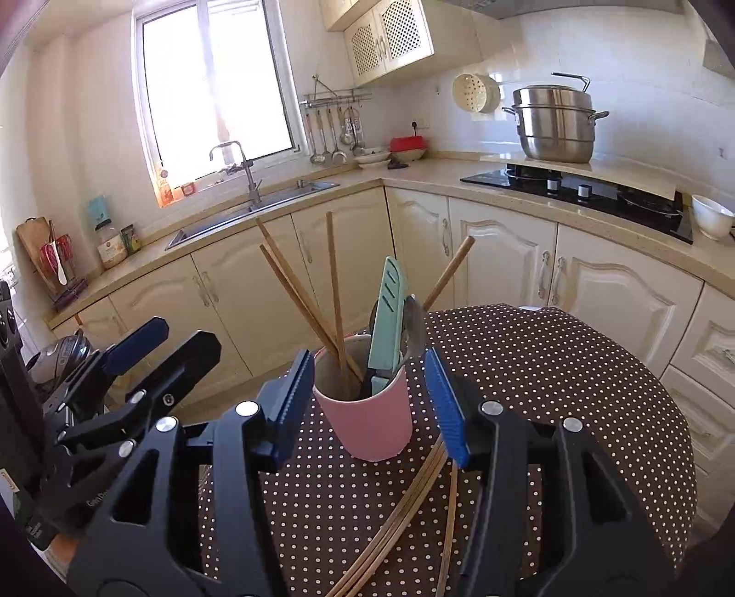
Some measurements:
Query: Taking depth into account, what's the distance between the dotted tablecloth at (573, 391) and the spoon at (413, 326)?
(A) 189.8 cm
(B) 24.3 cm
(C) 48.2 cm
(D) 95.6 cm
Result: (B) 24.3 cm
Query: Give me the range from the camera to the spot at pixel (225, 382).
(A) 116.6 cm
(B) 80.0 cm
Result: (A) 116.6 cm
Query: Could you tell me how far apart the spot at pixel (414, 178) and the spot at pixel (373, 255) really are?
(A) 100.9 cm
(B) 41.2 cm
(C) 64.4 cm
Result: (B) 41.2 cm
